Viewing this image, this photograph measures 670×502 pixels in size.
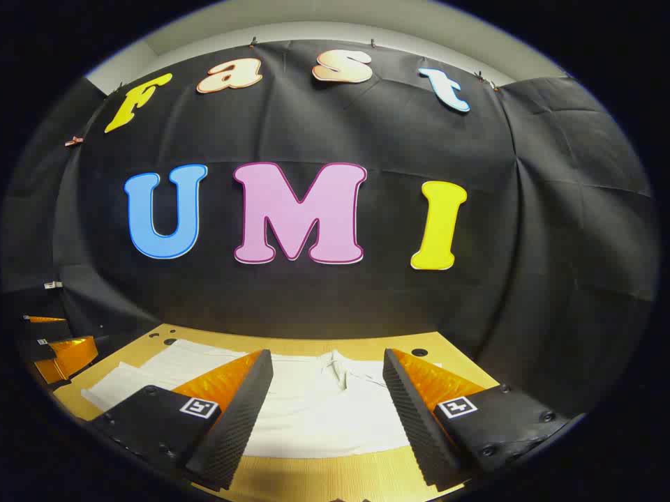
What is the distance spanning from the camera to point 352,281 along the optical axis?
0.653 metres

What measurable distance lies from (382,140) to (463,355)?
2.620ft

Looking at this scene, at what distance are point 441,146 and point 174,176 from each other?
0.829 m

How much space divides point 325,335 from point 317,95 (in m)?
0.855

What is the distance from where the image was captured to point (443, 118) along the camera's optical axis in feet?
1.897

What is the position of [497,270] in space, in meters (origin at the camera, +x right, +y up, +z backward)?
(0.674, -0.087, -0.746)

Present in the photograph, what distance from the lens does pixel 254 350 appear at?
1.937ft

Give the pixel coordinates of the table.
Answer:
[313, 481]

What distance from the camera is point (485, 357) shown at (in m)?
0.776

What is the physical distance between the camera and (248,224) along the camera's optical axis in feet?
1.858

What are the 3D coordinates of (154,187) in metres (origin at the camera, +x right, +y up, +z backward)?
(-0.535, 0.222, -0.482)

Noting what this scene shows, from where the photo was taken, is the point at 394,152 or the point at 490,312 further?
the point at 490,312

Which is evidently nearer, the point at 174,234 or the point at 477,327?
the point at 174,234

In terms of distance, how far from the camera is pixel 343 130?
1.794 feet

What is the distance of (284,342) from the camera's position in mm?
668

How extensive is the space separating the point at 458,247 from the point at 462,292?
20.4 centimetres

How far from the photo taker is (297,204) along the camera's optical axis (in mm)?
568
